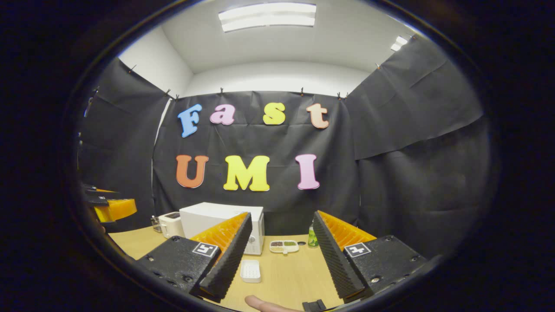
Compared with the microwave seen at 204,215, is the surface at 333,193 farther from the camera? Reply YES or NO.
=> YES.
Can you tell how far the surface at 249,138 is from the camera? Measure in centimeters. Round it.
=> About 110 cm.
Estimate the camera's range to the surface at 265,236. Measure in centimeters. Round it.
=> About 80 cm.
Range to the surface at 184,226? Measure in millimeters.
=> About 489 mm.
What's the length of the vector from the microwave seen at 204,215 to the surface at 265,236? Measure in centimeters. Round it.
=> About 47 cm.
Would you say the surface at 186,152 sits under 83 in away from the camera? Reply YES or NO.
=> YES.
